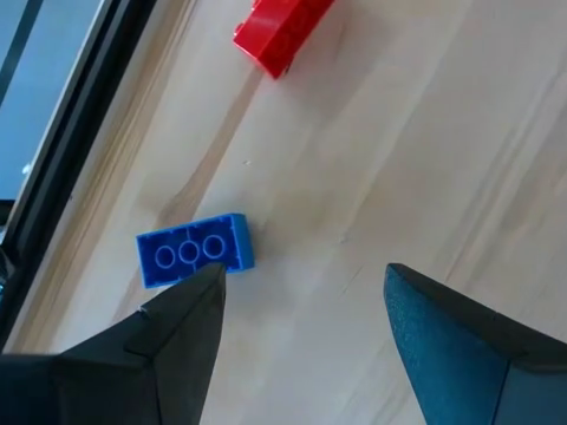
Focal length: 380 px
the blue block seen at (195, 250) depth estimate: 220 millimetres
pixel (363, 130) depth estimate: 208 millimetres
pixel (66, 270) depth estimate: 266 millimetres
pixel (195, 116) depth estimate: 239 millimetres
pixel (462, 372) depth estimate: 71 millimetres
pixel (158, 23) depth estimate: 249 millimetres
